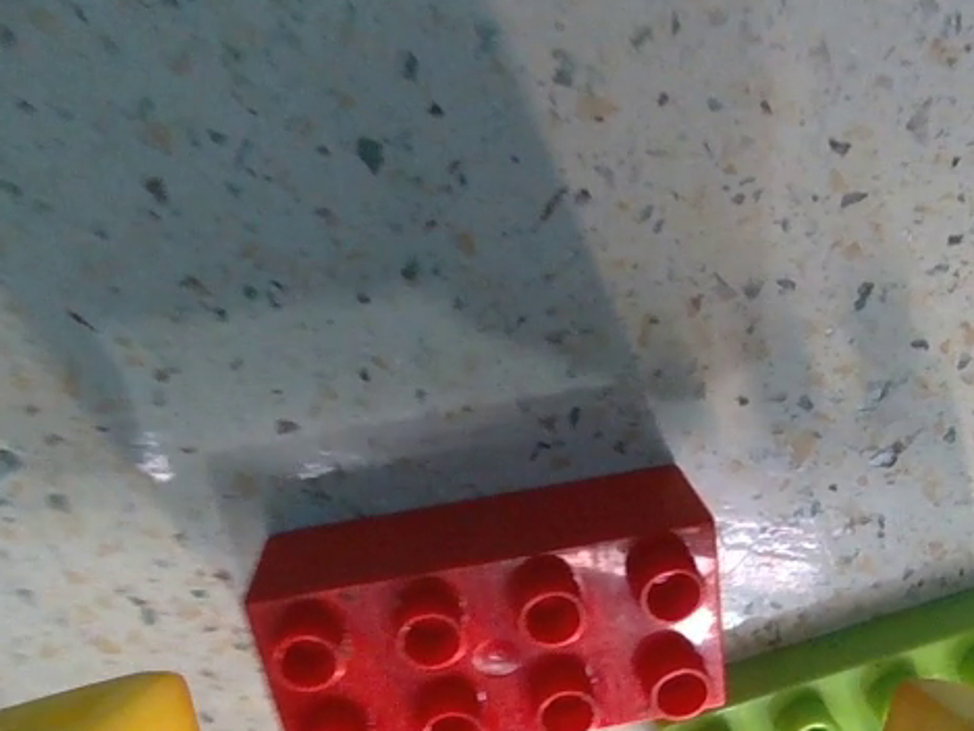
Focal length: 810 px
If the photo were rotated 180 degrees, which side of the red brick at [482, 624] would the lime brick at [854, 715] be on, left or right?
Options: right | left
Answer: left
From the camera's view, which of the two is not the leftmost: the red brick at [482, 624] or the lime brick at [854, 715]?
Options: the lime brick | the red brick
Answer: the lime brick
